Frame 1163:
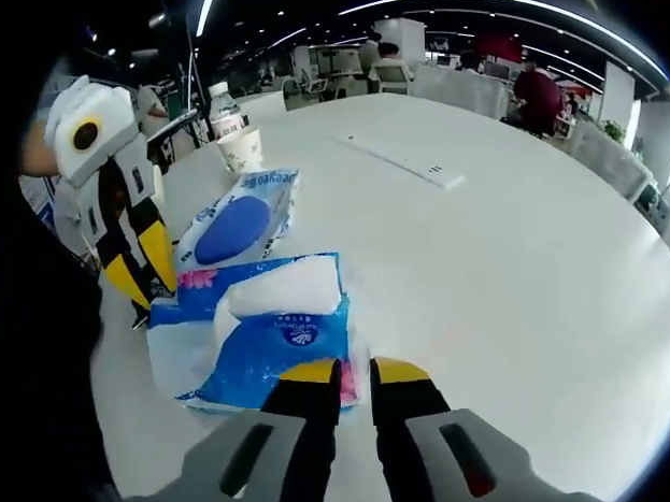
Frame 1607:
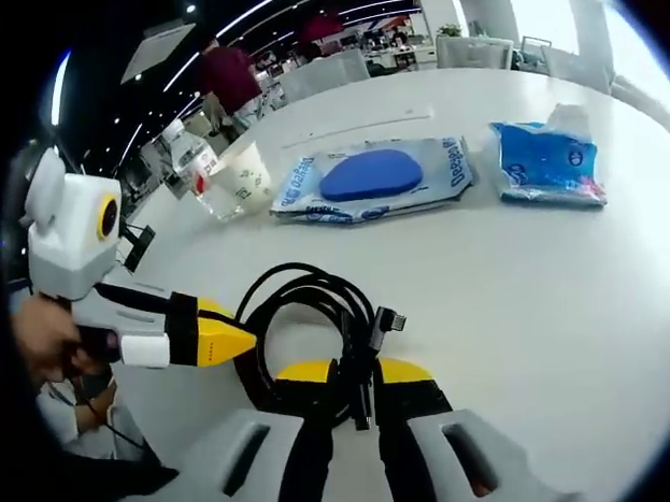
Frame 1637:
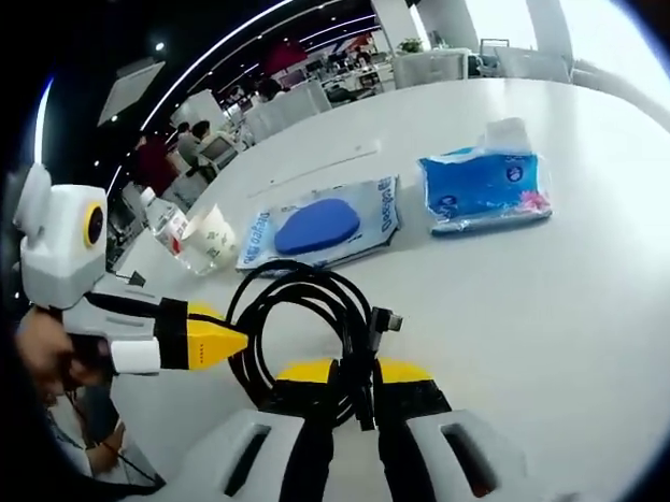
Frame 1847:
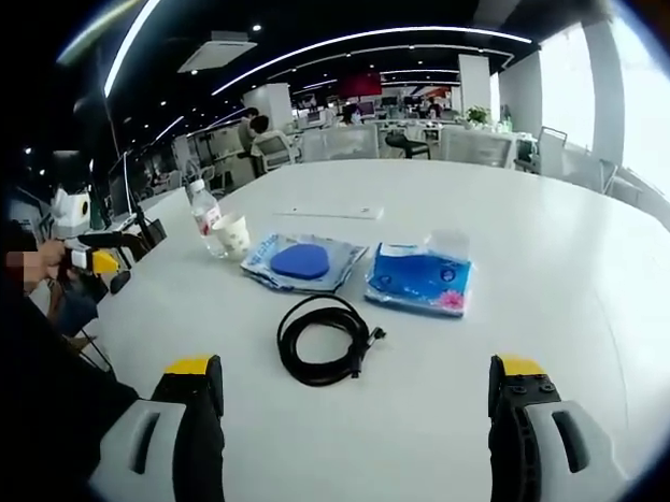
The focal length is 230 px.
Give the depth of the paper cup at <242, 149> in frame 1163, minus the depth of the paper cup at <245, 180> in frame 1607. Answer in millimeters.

39 millimetres

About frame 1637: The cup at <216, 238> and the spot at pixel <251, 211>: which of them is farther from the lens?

the spot at pixel <251, 211>

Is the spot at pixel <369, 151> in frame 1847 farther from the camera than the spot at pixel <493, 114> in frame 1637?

yes

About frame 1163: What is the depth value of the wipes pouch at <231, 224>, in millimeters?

243 millimetres

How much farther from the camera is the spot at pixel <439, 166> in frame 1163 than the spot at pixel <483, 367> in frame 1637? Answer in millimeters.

201 millimetres

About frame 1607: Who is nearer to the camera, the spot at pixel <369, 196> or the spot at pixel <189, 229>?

the spot at pixel <369, 196>

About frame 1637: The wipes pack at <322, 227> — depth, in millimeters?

266 millimetres

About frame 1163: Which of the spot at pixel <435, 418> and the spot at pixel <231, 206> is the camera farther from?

the spot at pixel <231, 206>

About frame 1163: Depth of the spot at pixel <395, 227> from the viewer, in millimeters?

231 millimetres

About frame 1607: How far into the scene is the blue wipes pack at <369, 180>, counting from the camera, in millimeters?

227 millimetres

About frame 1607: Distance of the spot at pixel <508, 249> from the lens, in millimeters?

137 millimetres

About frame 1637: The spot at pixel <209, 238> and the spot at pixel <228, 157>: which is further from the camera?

the spot at pixel <228, 157>

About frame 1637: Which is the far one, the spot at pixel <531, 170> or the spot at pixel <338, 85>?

the spot at pixel <338, 85>

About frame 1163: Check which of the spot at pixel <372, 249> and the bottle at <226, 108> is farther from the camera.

the bottle at <226, 108>

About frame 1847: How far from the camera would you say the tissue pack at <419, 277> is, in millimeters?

285 millimetres

